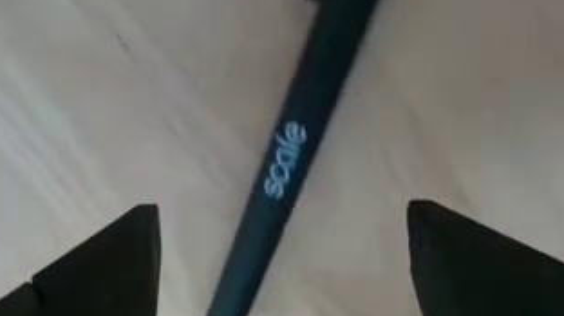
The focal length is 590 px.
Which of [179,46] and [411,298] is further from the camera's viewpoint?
[411,298]

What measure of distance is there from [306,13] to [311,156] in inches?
1.24

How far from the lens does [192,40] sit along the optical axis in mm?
120

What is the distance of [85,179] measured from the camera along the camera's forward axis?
145mm

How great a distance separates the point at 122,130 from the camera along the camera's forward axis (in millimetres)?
135

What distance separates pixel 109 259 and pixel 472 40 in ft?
0.248

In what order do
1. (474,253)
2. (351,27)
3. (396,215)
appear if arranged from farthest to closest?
(396,215), (351,27), (474,253)

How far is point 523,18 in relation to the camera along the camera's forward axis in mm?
107

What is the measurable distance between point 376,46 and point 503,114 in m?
0.028

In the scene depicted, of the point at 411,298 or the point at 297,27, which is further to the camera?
the point at 411,298

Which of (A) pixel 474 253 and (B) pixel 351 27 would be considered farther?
(B) pixel 351 27

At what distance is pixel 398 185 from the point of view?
0.427 ft

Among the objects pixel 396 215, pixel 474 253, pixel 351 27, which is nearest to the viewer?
pixel 474 253

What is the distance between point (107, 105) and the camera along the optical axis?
13.2cm

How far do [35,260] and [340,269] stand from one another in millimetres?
86

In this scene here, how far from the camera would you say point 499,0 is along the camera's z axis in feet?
0.349

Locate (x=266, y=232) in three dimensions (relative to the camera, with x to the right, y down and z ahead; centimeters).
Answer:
(-0.4, 1.7, 14.1)

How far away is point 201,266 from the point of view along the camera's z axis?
0.153 metres

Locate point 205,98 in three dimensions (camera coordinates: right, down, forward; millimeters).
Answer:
(-17, -13, 127)

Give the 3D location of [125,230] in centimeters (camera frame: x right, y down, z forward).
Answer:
(-2.5, 1.1, 9.1)

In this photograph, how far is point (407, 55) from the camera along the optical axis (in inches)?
4.50

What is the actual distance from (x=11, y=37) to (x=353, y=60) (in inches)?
3.01

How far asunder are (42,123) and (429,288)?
95 mm
